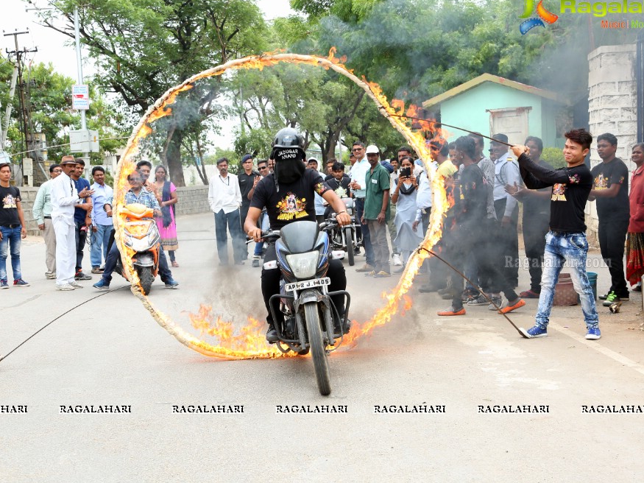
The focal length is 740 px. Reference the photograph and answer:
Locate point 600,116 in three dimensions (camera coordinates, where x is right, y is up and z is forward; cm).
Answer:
(524, 234, 1400)

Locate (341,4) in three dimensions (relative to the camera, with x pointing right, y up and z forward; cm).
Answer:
(56, 670, 2097)

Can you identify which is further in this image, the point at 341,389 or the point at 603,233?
the point at 603,233

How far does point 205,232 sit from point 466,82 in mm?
9126

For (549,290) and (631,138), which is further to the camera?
(631,138)

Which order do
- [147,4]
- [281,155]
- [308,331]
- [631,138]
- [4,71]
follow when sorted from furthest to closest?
[4,71] > [147,4] > [631,138] > [281,155] > [308,331]

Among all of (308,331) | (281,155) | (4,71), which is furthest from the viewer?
(4,71)

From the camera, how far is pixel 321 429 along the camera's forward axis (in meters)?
4.78

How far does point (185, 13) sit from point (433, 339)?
26.1m

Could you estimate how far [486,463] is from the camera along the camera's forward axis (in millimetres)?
4102

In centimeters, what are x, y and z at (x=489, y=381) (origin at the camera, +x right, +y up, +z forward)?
(129, -108, 576)

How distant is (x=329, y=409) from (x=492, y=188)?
15.7 ft

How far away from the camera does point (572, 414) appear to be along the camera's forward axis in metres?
4.89

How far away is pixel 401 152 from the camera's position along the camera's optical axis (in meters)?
11.4

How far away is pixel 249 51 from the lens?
98.0 feet

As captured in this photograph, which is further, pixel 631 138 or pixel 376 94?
pixel 631 138

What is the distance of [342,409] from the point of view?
16.9 feet

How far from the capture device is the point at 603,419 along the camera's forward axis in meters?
4.79

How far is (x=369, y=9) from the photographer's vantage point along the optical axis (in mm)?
18527

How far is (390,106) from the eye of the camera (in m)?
7.75

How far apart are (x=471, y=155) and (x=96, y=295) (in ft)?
20.1

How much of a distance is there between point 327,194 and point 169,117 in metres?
3.74

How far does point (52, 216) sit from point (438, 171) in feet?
21.8
